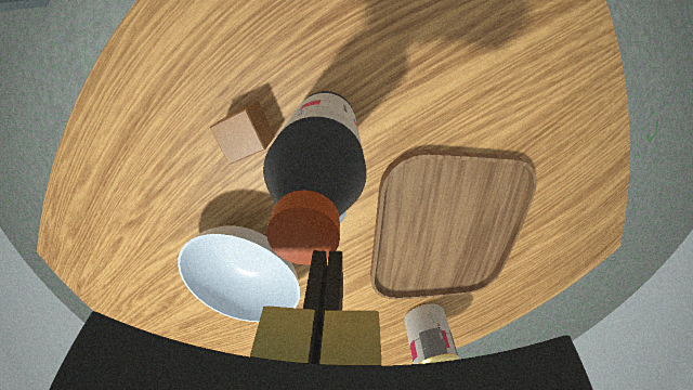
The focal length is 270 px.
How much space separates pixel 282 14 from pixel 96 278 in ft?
2.183

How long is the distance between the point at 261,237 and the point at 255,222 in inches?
1.91

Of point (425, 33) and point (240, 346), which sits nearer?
point (425, 33)

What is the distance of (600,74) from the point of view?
23.2 cm

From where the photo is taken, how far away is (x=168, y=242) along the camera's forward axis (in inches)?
13.94

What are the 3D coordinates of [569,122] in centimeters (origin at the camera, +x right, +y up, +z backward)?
(30.2, 9.8, -27.1)

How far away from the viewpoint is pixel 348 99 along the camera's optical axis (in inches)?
10.37

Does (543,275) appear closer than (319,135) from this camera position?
No

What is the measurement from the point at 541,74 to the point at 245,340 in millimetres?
687

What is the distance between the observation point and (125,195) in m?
0.311

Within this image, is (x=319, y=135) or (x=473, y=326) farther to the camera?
(x=473, y=326)

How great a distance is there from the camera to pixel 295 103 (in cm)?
26.4

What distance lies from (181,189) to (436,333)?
0.428 metres

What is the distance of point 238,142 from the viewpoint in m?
0.239

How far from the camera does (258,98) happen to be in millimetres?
259

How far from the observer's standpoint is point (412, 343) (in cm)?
38.5

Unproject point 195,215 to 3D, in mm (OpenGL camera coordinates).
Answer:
(-206, -27, -330)
